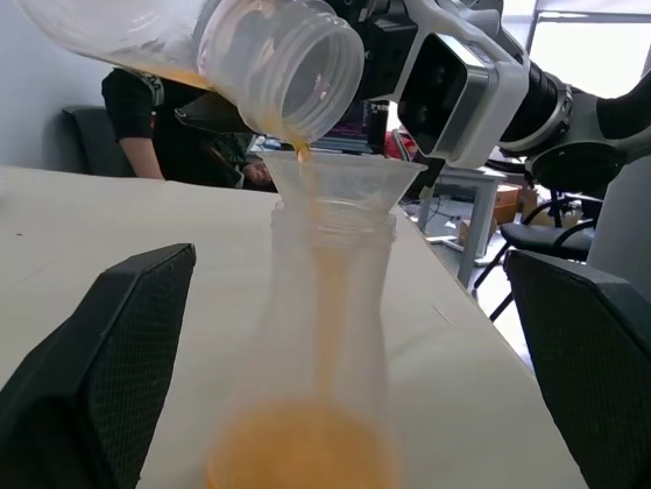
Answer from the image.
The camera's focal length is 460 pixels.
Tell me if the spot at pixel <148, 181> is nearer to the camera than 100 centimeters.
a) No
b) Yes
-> b
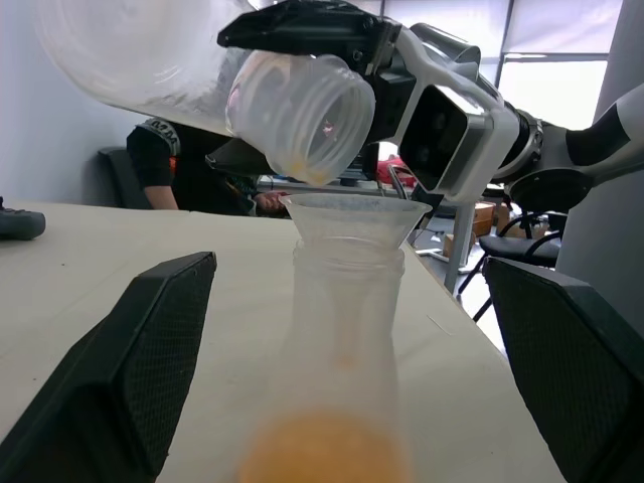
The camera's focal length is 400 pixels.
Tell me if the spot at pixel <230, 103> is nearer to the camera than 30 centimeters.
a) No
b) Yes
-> b
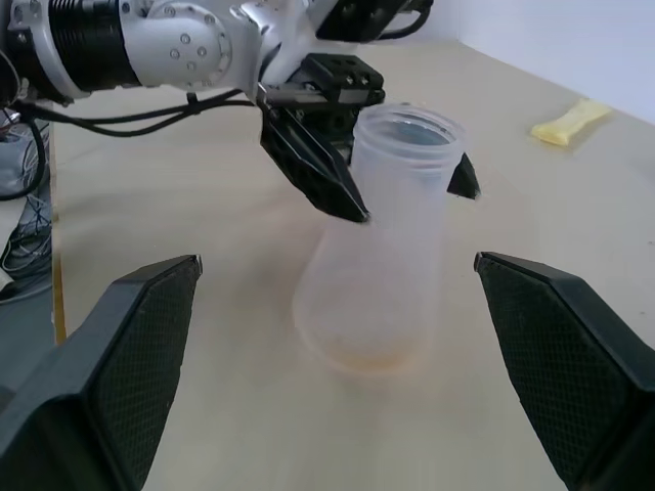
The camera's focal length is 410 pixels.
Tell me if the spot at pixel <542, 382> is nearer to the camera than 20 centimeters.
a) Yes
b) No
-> a
